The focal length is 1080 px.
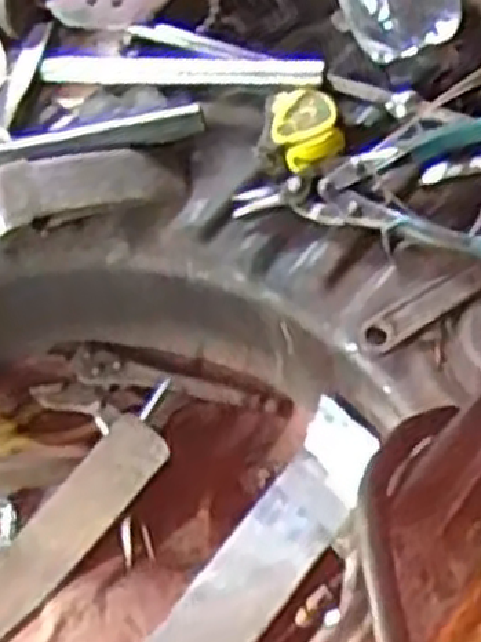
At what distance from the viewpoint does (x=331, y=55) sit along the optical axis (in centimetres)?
95.5

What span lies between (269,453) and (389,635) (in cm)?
49.0

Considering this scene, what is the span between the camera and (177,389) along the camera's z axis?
3.110 feet

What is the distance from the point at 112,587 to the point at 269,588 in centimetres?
12.8

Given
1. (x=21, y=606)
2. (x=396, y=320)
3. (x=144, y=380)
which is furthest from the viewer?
(x=144, y=380)

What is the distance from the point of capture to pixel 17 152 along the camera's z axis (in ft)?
3.080

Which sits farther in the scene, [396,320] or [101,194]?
[101,194]

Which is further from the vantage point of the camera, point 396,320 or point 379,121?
point 379,121

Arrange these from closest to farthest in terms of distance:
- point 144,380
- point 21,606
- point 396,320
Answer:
point 396,320 < point 21,606 < point 144,380

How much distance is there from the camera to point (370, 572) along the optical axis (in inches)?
18.18

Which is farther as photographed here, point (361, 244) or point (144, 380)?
point (144, 380)

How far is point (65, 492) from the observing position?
2.977 ft

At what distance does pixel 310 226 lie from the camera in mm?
859

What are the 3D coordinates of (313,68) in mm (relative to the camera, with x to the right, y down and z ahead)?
(60, -209, 876)

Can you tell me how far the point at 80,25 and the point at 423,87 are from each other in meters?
0.321

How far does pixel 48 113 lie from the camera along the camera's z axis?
0.954 metres

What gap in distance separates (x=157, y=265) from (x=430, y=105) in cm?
25.9

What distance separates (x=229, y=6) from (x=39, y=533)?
19.27 inches

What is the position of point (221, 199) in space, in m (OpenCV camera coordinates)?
(-0.016, -0.101, 0.887)

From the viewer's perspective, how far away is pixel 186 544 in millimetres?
912

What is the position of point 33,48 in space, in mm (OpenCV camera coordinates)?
(-185, -245, 970)

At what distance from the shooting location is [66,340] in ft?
3.253

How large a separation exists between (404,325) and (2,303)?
1.167ft
